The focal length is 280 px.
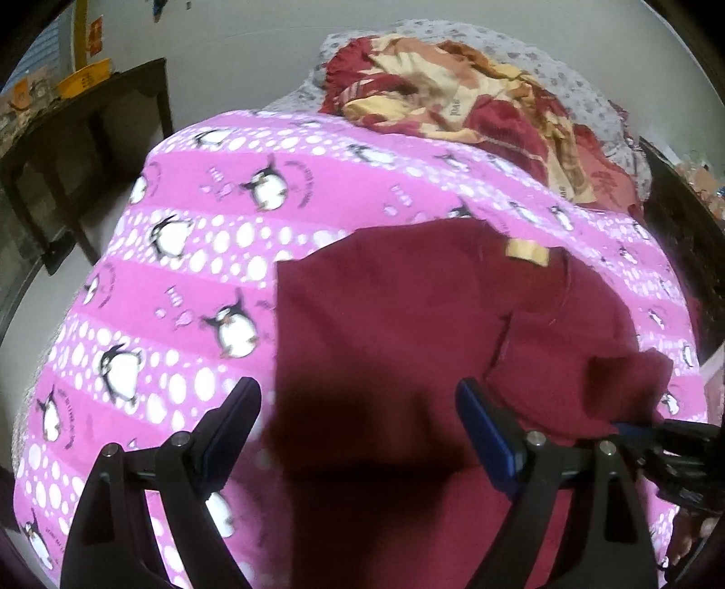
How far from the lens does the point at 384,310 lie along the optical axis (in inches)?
8.36

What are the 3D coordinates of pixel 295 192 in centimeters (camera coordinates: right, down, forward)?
(-5.8, -10.3, 23.9)

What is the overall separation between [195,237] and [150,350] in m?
0.117

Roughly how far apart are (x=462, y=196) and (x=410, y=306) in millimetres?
135

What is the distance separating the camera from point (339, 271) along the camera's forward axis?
22.1 cm

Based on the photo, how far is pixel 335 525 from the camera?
13.3 centimetres

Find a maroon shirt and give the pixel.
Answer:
(385, 318)

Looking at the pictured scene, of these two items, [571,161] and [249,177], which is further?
[571,161]

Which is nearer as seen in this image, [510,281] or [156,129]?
[510,281]

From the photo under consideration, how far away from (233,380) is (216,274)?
9.8 cm

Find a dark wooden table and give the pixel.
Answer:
(134, 81)

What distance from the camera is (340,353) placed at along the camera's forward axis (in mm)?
181

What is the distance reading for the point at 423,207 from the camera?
24.2 centimetres

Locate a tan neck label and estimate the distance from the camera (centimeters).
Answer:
(528, 251), 21.8 centimeters

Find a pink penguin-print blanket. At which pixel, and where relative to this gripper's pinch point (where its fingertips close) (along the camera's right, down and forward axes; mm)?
(190, 272), offset (-155, -64, 92)

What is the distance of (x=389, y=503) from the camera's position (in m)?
0.143

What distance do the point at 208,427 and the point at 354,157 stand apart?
258 mm

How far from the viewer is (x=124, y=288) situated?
20.0 cm

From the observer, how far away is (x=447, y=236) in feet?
0.751

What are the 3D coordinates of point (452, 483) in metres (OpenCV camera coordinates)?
(0.064, 0.121, 0.152)
